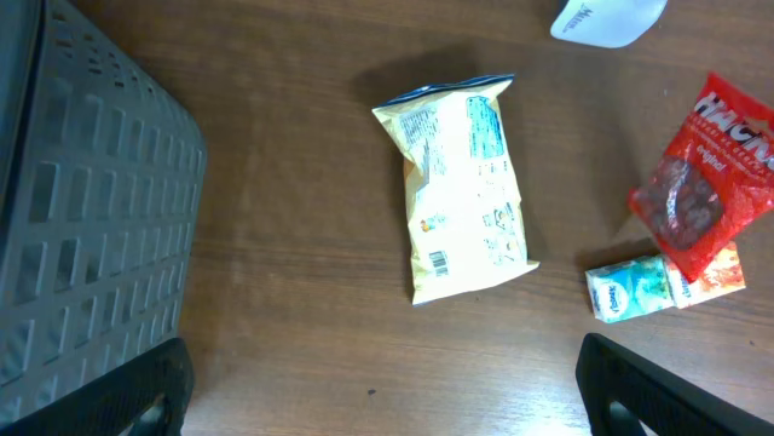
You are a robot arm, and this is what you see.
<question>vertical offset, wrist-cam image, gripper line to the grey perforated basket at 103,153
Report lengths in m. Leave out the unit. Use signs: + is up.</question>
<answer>+0.01</answer>
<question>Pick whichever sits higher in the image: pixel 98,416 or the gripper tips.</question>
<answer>The gripper tips</answer>
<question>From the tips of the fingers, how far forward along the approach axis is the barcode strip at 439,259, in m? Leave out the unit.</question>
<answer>0.26</answer>
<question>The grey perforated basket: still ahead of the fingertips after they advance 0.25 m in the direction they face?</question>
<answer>No</answer>
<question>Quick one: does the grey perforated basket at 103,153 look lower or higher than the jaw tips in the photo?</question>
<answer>Higher</answer>
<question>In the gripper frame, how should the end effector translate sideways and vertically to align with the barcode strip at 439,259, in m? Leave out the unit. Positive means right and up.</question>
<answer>[+0.05, -0.13]</answer>
